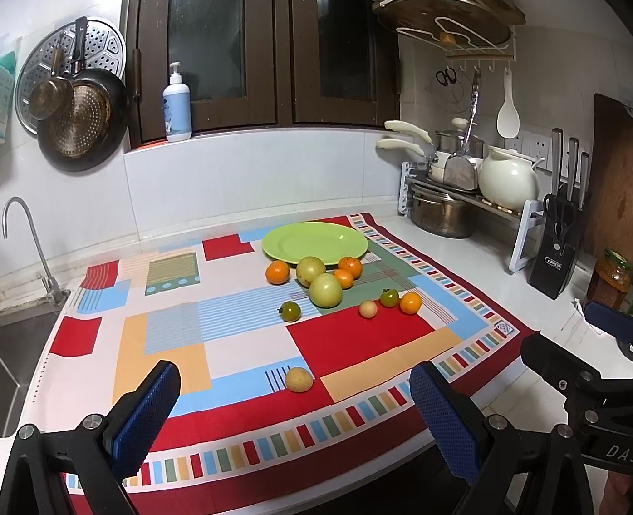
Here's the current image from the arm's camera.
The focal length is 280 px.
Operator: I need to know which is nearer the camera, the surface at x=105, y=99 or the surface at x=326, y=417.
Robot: surface at x=326, y=417
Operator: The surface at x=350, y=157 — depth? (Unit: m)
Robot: 0.707
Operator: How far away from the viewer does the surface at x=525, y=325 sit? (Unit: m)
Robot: 0.360
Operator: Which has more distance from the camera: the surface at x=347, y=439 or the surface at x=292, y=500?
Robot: surface at x=347, y=439
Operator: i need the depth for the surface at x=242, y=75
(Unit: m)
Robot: 0.567
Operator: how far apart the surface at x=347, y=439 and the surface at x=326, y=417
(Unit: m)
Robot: 0.033
